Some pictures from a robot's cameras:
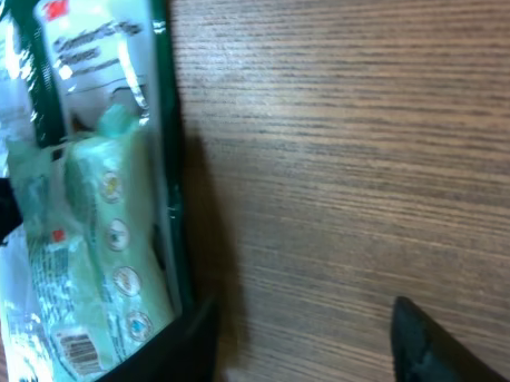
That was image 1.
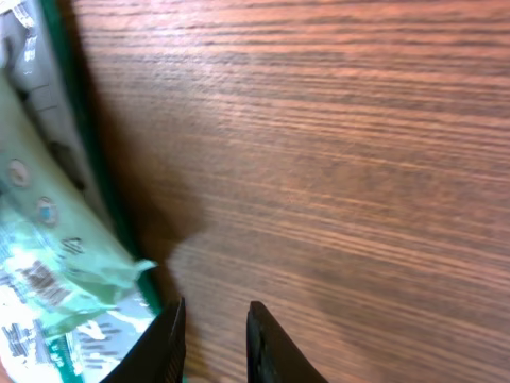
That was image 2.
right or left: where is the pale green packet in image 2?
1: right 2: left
2: left
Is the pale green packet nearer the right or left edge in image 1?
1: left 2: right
1: left
